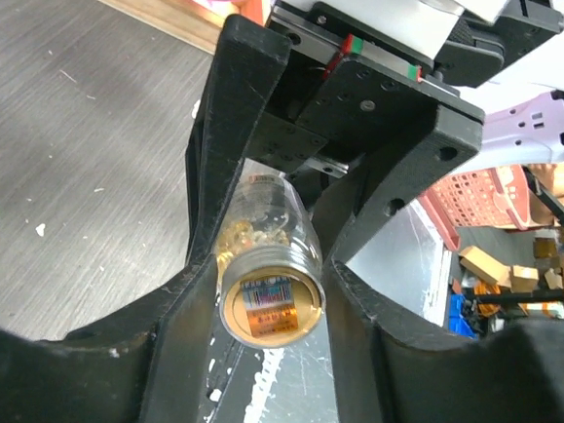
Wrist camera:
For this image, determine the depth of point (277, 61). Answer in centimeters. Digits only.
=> 11.9
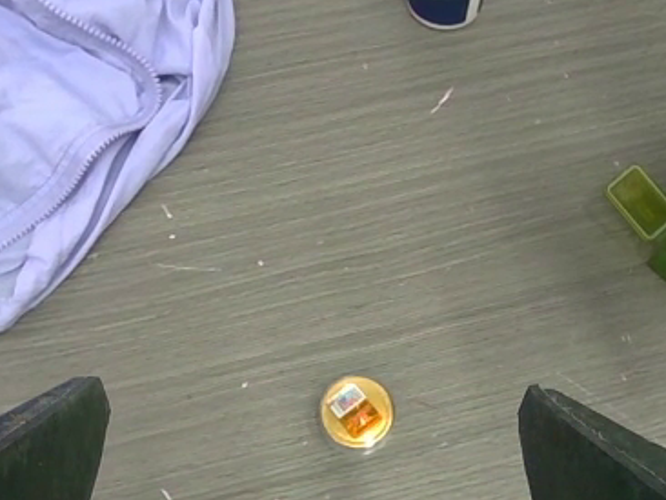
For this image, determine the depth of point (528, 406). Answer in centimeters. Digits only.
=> 14.3
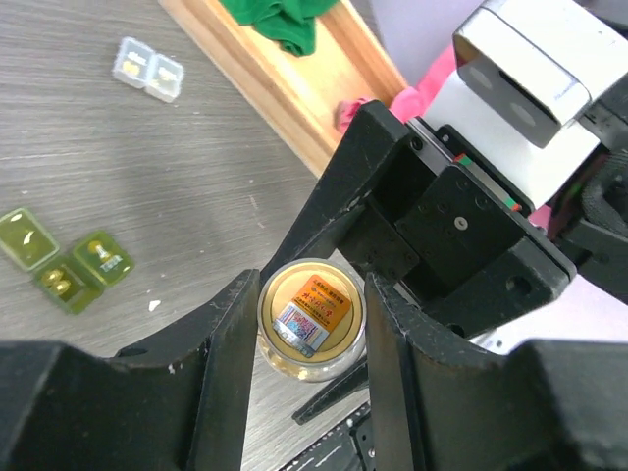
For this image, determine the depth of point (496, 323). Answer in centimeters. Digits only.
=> 14.3
